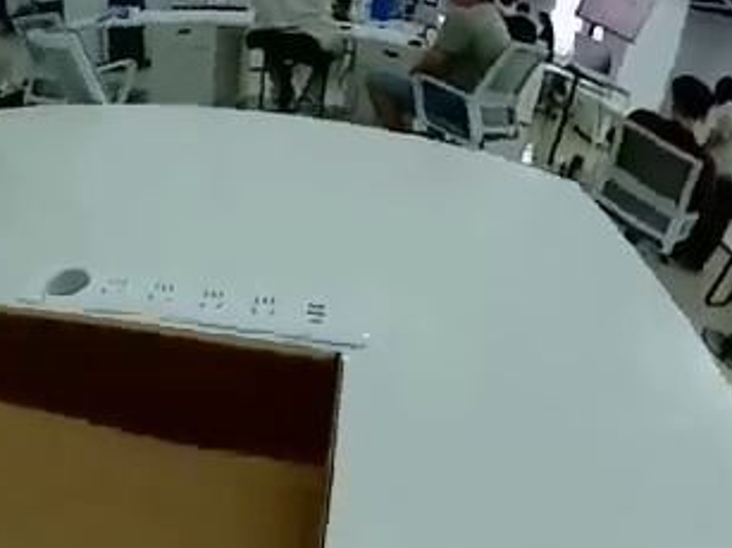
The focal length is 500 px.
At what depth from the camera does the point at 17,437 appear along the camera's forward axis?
0.14 m

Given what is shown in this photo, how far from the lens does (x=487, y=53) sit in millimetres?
2186

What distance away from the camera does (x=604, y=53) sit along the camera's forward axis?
2.83 metres

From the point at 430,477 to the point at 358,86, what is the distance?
8.945 feet

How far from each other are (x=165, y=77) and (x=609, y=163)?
244.6 centimetres

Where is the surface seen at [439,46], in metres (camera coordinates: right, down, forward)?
(0.411, -1.173, 2.379)

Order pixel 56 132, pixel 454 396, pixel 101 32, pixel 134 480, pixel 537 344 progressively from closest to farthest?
pixel 134 480, pixel 454 396, pixel 537 344, pixel 56 132, pixel 101 32

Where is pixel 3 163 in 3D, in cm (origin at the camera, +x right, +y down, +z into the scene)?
(-50.4, -19.2, 58.1)

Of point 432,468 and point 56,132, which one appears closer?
point 432,468

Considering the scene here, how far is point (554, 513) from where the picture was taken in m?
0.29

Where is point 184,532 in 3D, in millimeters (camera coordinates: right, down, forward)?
(-52, 76, 127)

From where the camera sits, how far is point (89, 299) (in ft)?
1.19

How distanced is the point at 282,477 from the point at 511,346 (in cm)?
31.7

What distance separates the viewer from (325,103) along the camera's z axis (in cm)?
271.8

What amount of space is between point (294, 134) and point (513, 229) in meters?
0.38

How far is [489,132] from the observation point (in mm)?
2424

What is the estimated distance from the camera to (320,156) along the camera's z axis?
728 mm

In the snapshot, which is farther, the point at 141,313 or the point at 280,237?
the point at 280,237

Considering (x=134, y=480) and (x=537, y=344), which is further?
(x=537, y=344)

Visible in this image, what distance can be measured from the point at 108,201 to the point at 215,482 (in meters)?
0.46

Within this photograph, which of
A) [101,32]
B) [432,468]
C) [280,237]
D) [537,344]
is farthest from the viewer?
[101,32]

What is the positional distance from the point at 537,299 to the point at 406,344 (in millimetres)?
189

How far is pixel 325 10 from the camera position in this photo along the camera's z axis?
7.202 ft
